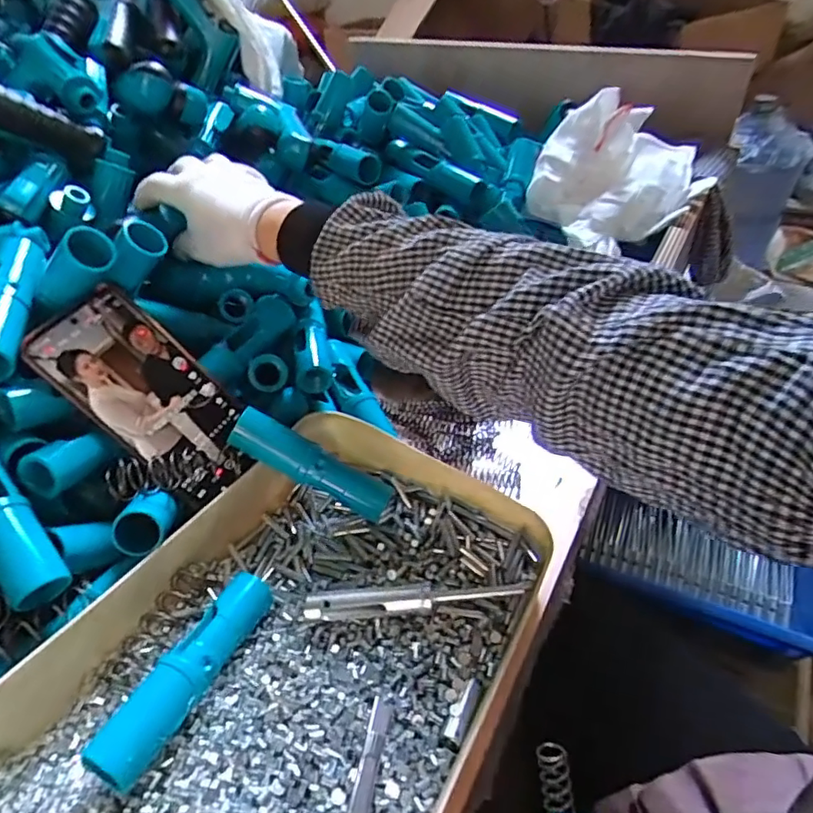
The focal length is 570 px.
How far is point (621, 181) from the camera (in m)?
0.535
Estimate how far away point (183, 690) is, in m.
0.301
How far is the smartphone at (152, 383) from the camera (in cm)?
38.7
